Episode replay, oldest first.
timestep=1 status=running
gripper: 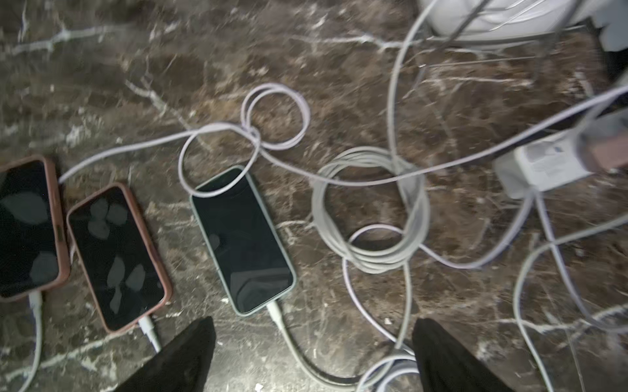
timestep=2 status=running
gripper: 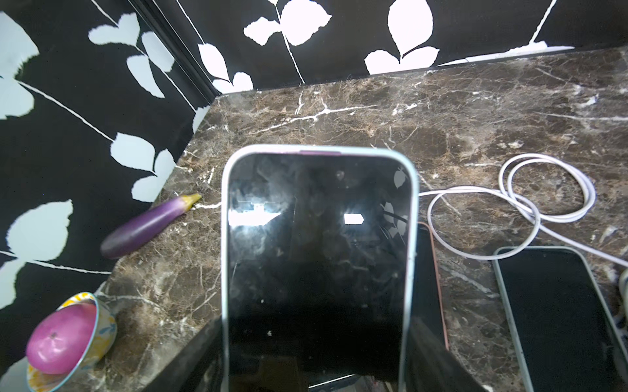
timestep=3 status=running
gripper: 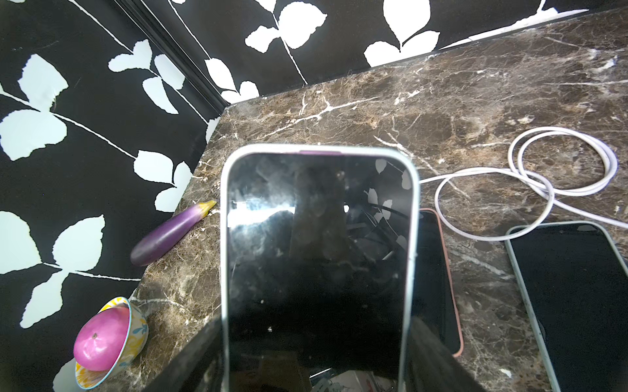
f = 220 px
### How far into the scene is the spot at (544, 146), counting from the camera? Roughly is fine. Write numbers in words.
Twenty-six centimetres.

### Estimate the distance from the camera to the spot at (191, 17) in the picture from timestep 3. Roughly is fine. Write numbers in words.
Forty-nine centimetres.

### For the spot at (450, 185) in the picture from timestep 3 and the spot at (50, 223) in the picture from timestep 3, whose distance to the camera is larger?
The spot at (50, 223) in the picture from timestep 3.

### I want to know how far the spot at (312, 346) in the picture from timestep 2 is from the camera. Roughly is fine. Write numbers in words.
Eight centimetres.

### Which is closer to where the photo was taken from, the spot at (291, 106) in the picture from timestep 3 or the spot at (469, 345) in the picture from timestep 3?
The spot at (469, 345) in the picture from timestep 3.

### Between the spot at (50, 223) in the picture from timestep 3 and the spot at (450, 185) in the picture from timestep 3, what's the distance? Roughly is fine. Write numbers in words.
Sixty-five centimetres.

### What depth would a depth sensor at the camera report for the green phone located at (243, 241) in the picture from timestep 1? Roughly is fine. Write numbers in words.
Twenty-five centimetres.

